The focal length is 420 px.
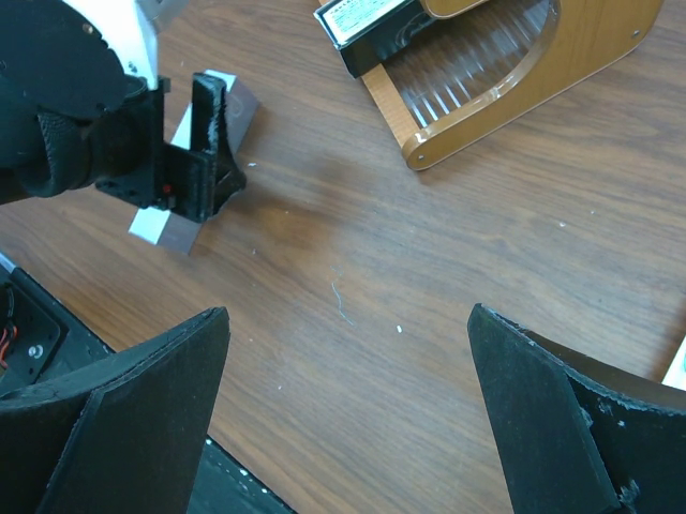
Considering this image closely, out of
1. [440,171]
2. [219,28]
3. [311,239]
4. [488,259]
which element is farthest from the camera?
[219,28]

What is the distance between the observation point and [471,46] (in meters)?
0.351

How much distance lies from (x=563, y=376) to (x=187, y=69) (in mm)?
504

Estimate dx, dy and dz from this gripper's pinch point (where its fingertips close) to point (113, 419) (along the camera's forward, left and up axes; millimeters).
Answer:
(-70, 44, -12)

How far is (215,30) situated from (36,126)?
35.3 centimetres

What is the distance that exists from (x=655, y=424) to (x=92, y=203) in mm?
540

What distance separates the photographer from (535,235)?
0.303m

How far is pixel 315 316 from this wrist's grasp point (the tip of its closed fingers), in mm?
203

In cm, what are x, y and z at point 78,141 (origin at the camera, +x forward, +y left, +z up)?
(19.5, 12.8, 5.7)

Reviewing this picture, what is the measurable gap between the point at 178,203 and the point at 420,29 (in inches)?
9.29

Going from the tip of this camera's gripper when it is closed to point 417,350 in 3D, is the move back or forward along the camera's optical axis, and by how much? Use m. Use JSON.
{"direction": "forward", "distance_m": 0.165}

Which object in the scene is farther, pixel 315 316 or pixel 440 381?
pixel 315 316

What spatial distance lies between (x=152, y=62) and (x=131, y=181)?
3.22 inches

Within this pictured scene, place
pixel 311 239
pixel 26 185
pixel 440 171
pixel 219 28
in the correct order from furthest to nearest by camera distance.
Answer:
pixel 219 28
pixel 311 239
pixel 440 171
pixel 26 185

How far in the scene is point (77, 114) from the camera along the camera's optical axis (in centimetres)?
17.4

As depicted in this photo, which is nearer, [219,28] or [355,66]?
[355,66]

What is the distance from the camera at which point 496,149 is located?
0.326 m

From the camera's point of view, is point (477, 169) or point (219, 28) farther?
point (219, 28)

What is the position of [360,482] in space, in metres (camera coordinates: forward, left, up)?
(0.308, -0.007, -0.161)

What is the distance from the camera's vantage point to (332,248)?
35.6cm

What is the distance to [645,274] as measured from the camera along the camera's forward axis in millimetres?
273

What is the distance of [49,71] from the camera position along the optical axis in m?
0.164

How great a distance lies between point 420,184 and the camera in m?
0.341

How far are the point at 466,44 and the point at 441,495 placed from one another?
13.87 inches

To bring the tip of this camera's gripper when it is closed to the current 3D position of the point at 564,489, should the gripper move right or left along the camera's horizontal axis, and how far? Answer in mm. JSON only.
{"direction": "right", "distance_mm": 44}

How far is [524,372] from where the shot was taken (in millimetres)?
101

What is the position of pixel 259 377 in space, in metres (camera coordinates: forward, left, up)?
(0.354, 0.077, -0.096)
